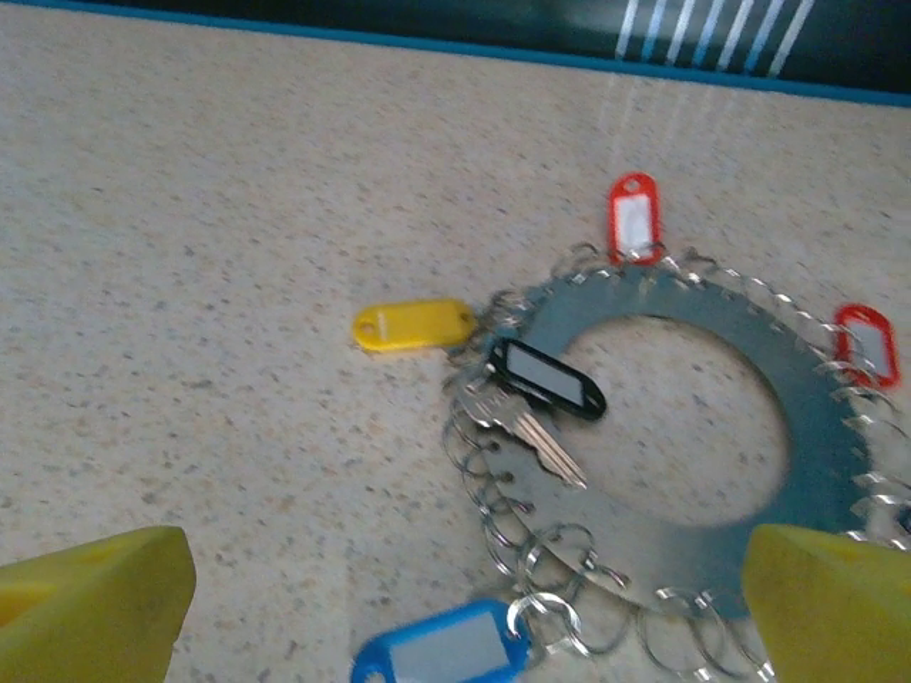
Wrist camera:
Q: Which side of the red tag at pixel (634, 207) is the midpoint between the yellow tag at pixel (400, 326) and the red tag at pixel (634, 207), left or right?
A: Left.
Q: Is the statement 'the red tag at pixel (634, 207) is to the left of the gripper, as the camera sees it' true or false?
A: False.
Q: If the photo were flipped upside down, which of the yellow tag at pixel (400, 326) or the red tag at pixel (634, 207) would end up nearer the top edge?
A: The yellow tag.
